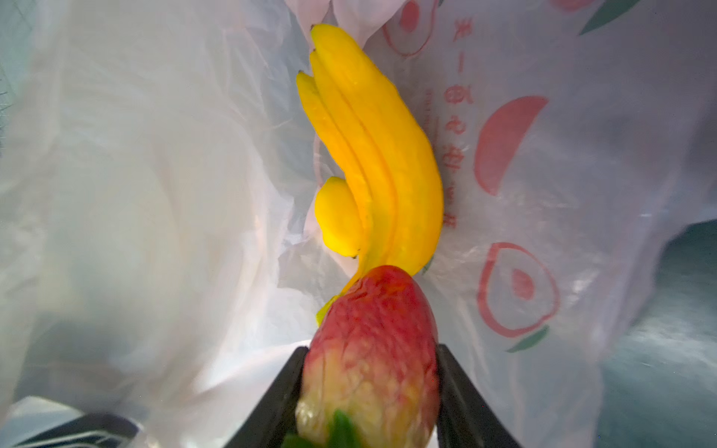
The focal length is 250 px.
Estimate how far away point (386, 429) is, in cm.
6.8
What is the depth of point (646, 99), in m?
0.105
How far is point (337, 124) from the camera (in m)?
0.183
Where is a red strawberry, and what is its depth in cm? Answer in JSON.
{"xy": [369, 367], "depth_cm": 7.5}
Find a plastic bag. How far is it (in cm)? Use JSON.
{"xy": [591, 142], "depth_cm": 12.1}
